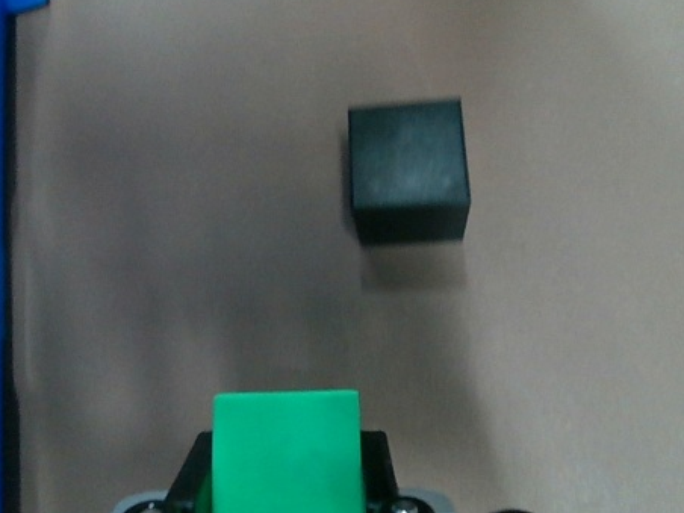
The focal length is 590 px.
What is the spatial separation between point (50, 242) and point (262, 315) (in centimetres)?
9.0

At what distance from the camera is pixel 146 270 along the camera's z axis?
21.2 centimetres

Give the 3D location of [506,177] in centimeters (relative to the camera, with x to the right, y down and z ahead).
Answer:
(5.7, -2.7, 20.4)

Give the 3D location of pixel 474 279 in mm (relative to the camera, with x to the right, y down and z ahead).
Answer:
(44, 7, 195)

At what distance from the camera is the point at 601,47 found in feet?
0.705

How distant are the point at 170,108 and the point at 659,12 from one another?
0.621 feet

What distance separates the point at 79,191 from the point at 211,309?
0.247 feet

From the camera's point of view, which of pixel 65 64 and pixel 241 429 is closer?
pixel 241 429

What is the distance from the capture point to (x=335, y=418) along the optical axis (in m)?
0.132

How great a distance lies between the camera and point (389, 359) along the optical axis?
0.190 m

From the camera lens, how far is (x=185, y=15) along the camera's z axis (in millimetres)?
245

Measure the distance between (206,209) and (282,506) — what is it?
12.0 centimetres

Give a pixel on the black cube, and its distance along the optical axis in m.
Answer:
[406, 165], 0.168 m

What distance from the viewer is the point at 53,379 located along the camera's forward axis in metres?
0.204

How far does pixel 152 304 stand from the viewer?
0.681 ft

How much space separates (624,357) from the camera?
0.182 meters

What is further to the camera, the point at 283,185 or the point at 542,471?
the point at 283,185

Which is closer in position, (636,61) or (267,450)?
(267,450)

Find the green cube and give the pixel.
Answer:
(289, 471)
